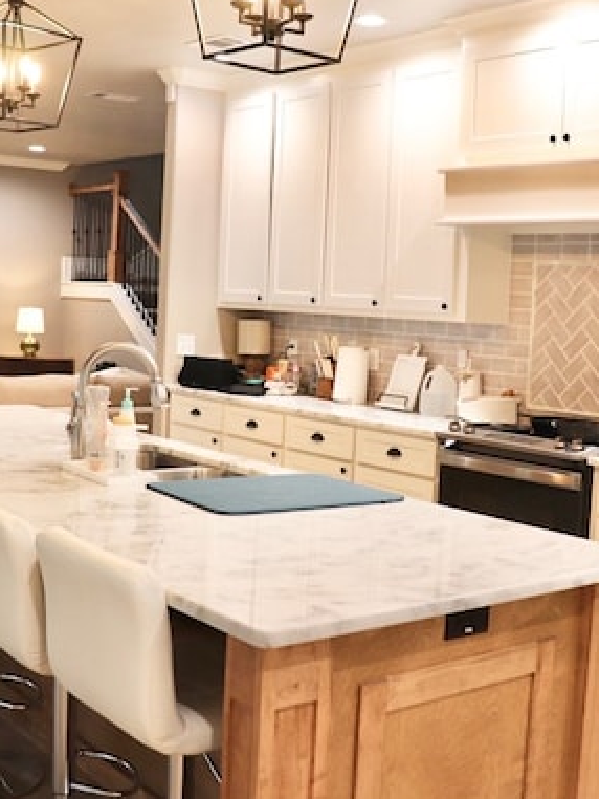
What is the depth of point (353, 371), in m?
5.941
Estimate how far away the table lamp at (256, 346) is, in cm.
661.3
